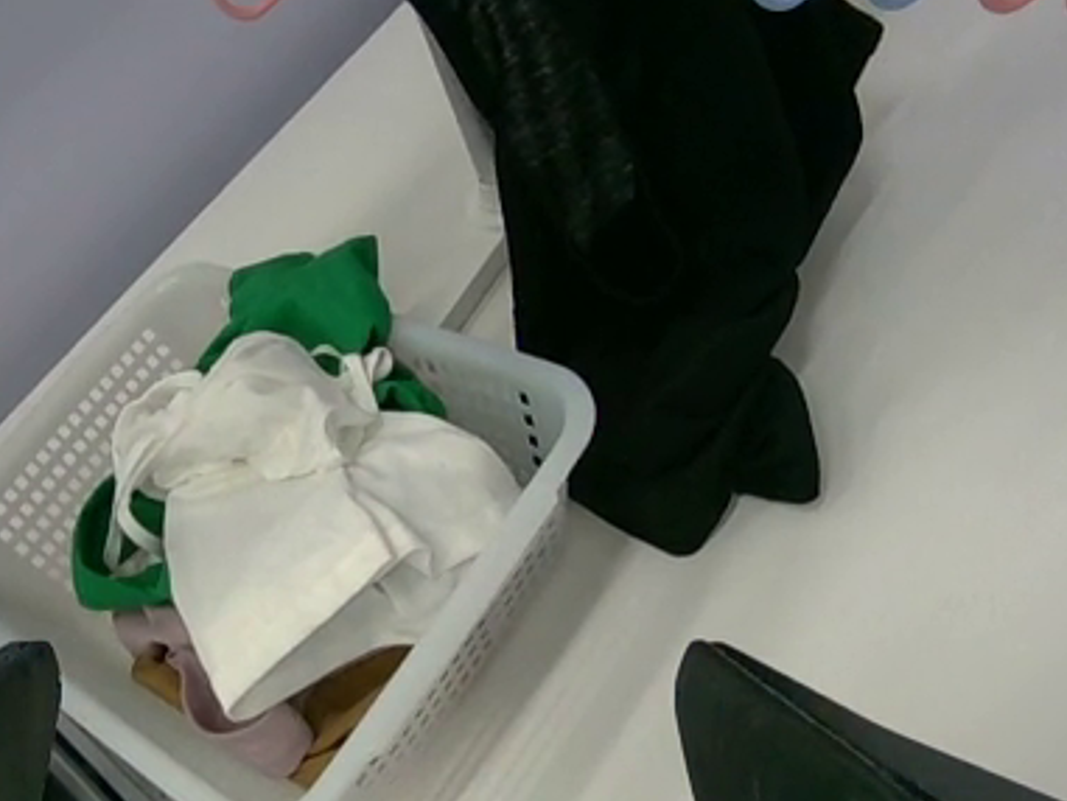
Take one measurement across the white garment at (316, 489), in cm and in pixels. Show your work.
True span ~ 14.4 cm
Edges: (174, 595), (415, 416)
Span in pixels = sqrt((415 - 174)**2 + (595 - 416)**2) = 300 px
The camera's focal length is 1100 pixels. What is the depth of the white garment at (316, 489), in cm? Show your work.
Depth = focal length * true span / span in pixels = 1100 * 14.4 / 300 = 52.8 cm
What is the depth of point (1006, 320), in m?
0.558
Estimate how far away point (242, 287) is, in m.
0.649
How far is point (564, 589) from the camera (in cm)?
58.0
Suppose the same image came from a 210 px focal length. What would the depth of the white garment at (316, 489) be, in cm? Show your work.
Depth = focal length * true span / span in pixels = 210 * 14.4 / 300 = 10.1 cm
